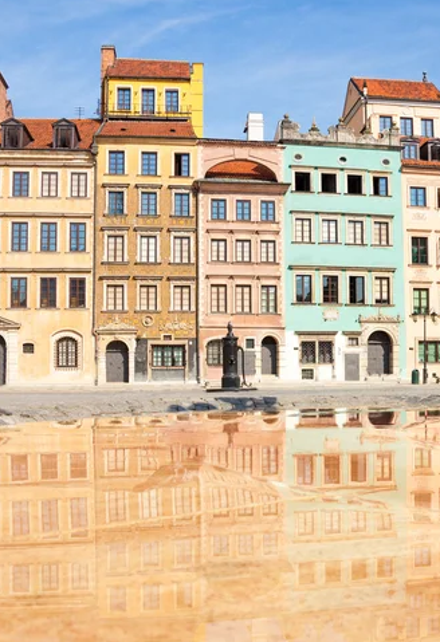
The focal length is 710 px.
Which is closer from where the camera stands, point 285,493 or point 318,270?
point 285,493

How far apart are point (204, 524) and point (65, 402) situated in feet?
46.3

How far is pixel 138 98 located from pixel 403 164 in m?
17.4

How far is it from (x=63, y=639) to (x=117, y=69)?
148ft

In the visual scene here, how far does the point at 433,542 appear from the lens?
668 centimetres

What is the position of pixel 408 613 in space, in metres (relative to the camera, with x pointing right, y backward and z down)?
(1.30, -4.93, 2.01)

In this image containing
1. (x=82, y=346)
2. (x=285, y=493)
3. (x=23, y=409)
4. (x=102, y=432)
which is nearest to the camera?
(x=285, y=493)

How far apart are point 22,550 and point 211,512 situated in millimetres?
2202

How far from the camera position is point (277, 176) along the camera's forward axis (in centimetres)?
4312

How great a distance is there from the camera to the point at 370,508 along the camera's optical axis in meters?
8.12

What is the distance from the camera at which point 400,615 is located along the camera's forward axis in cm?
491

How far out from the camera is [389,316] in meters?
43.6

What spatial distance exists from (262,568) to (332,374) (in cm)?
3734

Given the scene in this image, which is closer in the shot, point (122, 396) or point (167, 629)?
point (167, 629)

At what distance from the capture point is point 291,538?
691 cm

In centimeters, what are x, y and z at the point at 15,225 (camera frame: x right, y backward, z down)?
(-1177, -4070, -549)

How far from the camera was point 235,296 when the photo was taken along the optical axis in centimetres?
4209

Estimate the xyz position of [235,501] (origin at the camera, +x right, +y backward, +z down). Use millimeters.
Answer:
(184, -8508, 2155)

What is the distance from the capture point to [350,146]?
1732 inches

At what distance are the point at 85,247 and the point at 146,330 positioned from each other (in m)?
6.02

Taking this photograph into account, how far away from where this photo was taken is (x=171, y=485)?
9541 mm

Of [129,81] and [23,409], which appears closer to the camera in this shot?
[23,409]

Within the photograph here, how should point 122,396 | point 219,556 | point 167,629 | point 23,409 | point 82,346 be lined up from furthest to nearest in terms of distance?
point 82,346, point 122,396, point 23,409, point 219,556, point 167,629
